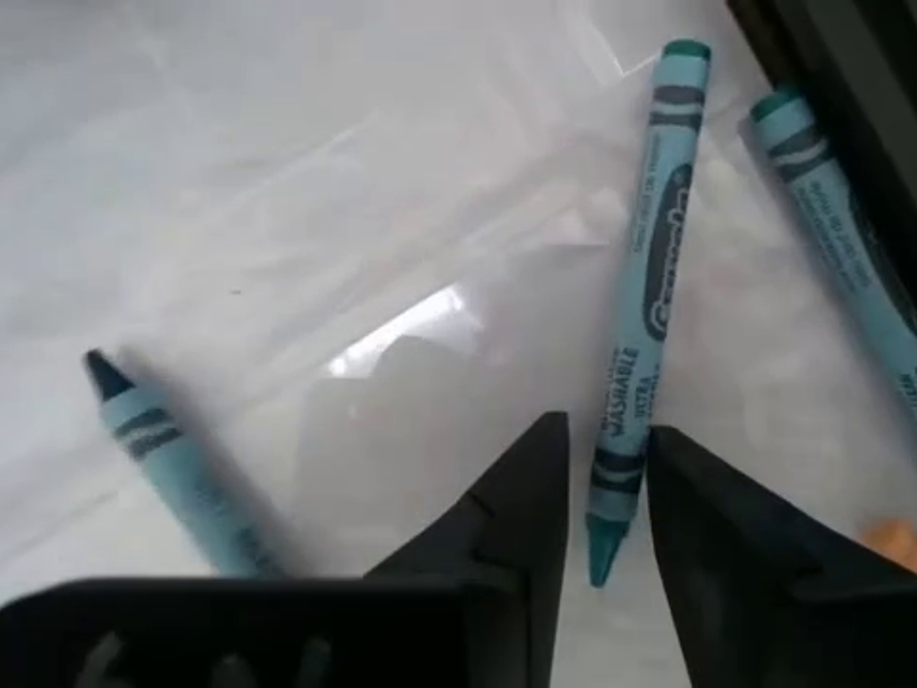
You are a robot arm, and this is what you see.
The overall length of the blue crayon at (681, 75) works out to 3.7 inches.
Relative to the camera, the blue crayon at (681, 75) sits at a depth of 4.1 inches.
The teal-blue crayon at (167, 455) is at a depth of 4.4 inches.
